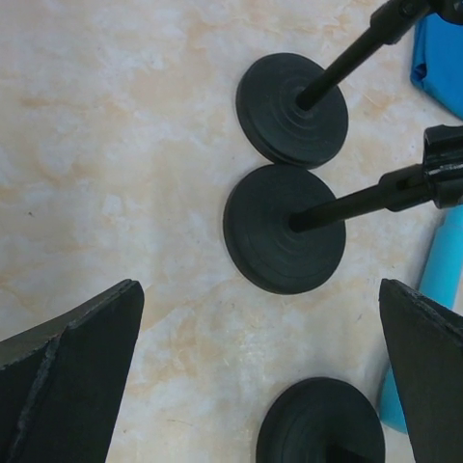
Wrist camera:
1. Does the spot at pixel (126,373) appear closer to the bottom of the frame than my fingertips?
yes
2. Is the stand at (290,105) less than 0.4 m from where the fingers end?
yes
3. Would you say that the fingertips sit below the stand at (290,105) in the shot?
yes
